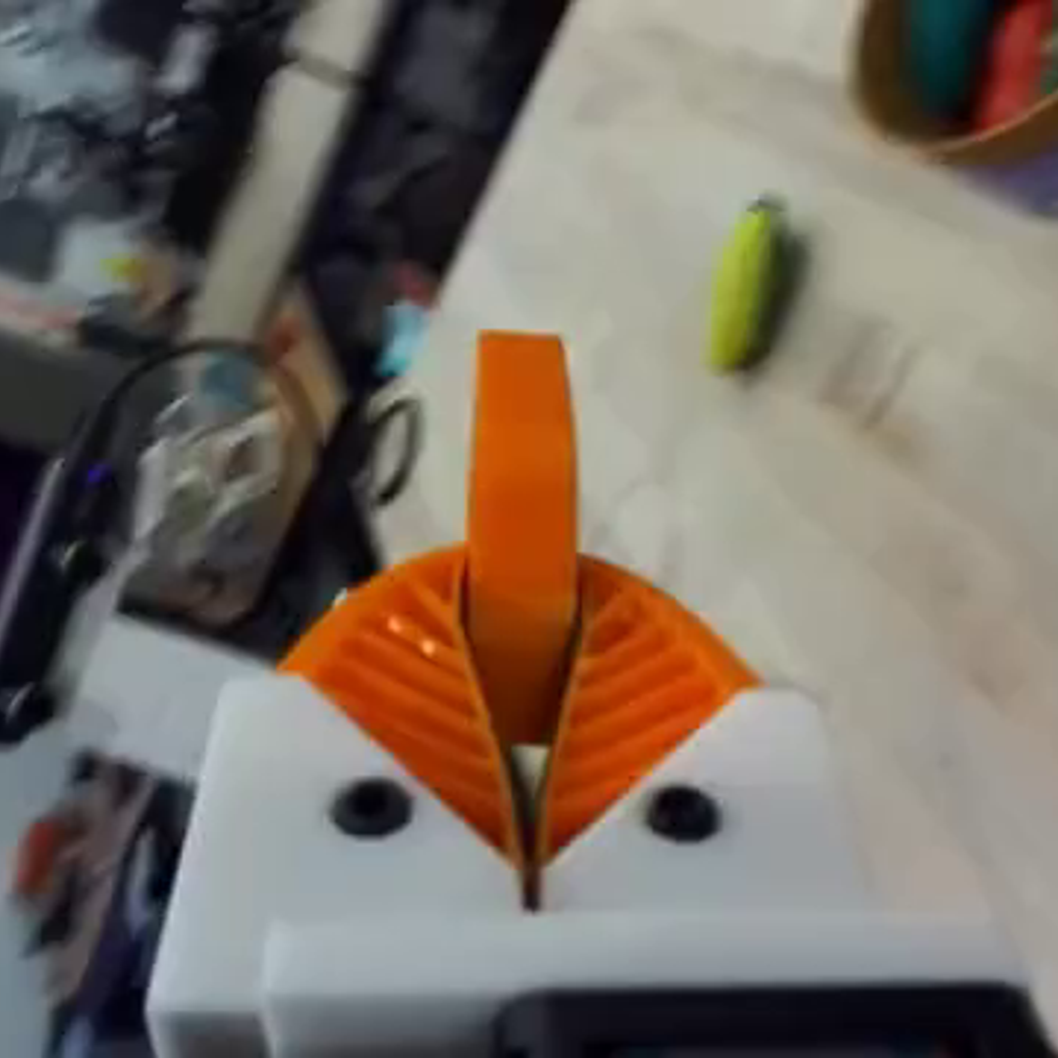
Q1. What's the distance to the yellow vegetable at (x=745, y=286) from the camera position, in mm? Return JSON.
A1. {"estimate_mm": 538}

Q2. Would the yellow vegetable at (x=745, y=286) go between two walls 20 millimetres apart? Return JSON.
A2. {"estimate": false}

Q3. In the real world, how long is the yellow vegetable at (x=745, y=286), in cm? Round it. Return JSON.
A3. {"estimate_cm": 9}

